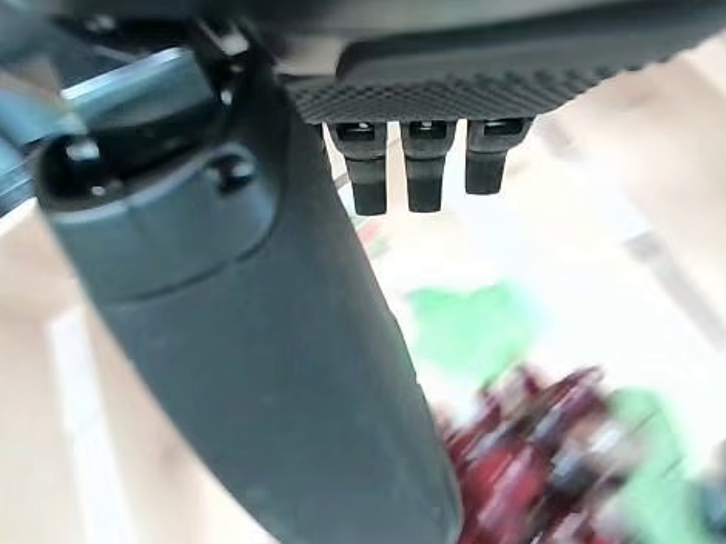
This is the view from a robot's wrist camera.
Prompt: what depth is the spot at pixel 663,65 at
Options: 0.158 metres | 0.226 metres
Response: 0.226 metres

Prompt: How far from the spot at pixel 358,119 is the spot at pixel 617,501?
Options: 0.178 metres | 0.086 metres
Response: 0.178 metres

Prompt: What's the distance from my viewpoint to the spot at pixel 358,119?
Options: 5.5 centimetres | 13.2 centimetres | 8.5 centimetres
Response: 8.5 centimetres

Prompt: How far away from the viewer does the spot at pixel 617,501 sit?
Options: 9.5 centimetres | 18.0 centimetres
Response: 18.0 centimetres

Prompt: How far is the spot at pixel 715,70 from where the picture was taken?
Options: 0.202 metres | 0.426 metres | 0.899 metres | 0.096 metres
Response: 0.202 metres

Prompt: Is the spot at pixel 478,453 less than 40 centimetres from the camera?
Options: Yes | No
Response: Yes

